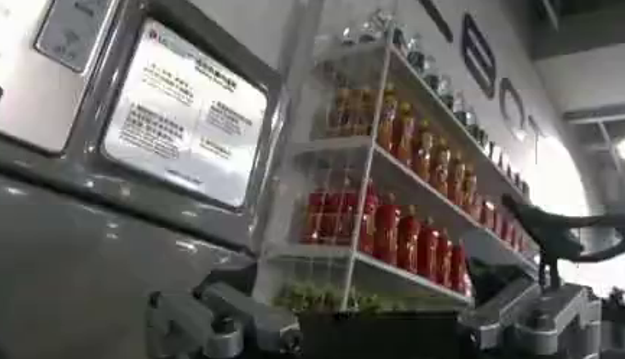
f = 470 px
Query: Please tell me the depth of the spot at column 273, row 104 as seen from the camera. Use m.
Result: 0.32 metres
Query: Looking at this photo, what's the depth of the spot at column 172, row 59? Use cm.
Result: 26 centimetres
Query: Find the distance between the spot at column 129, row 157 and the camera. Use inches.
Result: 9 inches
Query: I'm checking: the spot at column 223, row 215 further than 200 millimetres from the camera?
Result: Yes
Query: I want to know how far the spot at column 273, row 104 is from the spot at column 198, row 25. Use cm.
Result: 7 centimetres
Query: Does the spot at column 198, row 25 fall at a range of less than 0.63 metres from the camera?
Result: Yes
